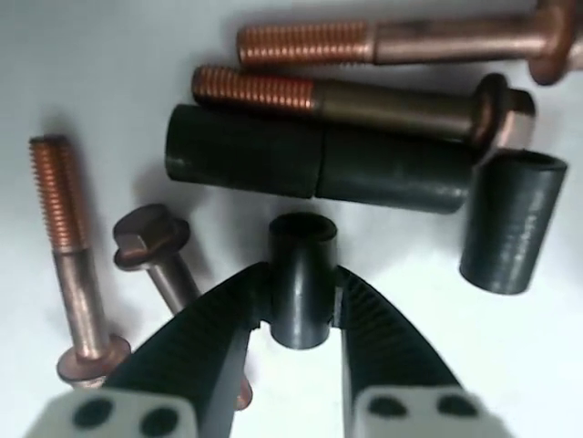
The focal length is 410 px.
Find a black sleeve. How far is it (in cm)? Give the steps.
Position in the image: (301, 260)
Edge pixels: (301, 349), (303, 212)
Size in the image = √((303 - 301)² + (349 - 212)²) = 137 px
Physical size ≈ 3.8 cm
Depth = focal length × physical size / size in the image = 410 × 3.8 / 137 = 11.4 cm
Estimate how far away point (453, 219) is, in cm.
11.7
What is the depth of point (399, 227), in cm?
11.8
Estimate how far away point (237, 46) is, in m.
0.093
